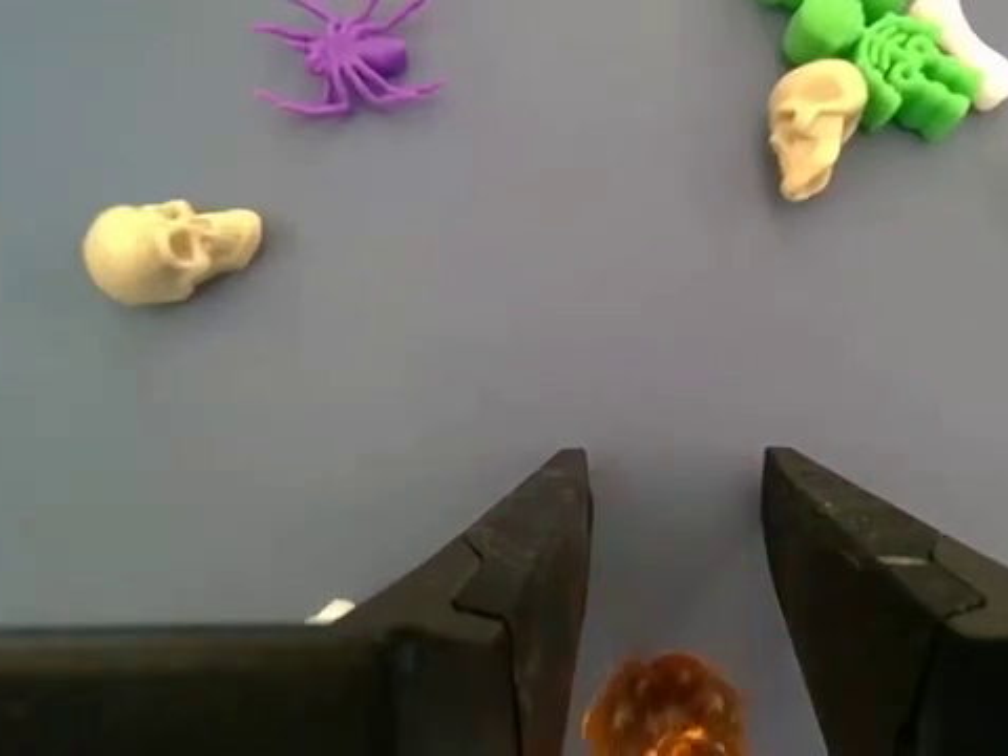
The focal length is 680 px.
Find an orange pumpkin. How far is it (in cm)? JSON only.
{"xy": [658, 710], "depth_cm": 10.2}
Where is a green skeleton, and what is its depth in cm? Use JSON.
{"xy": [883, 51], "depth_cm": 11.7}
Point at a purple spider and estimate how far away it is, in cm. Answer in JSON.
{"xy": [345, 51], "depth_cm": 12.0}
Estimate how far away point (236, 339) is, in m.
0.112
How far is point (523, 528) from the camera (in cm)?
7.6
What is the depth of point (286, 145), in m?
0.119
